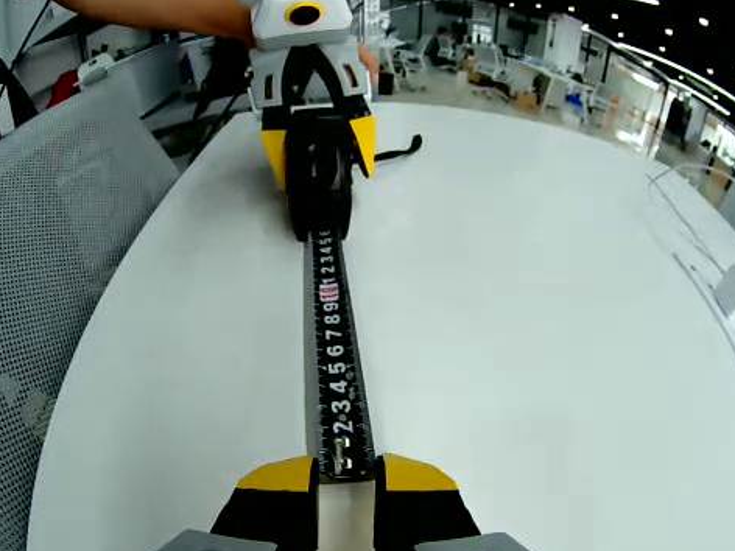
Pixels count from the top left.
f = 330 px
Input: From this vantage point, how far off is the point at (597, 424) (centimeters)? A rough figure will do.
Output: 14 centimeters
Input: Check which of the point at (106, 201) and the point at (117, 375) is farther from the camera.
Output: the point at (106, 201)
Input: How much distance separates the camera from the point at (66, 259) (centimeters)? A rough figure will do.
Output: 19 centimeters
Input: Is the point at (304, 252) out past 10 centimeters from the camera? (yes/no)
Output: yes
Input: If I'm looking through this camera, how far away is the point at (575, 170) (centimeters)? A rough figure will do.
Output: 39 centimeters
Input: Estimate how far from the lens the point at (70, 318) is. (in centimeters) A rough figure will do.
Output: 18 centimeters
